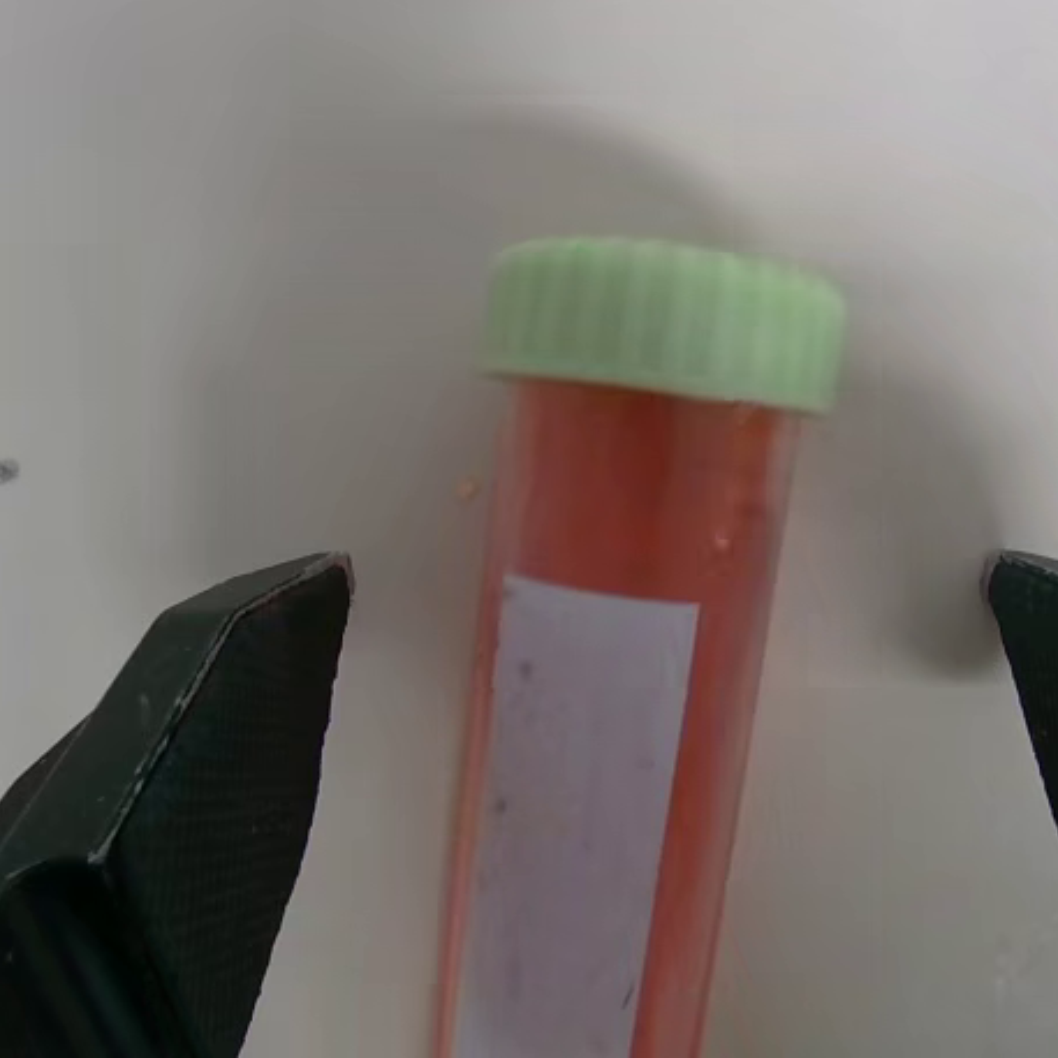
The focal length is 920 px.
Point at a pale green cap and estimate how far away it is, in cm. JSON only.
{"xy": [649, 316], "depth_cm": 7.8}
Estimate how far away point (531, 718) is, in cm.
8.7
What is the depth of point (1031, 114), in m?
0.10
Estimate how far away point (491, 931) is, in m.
0.09
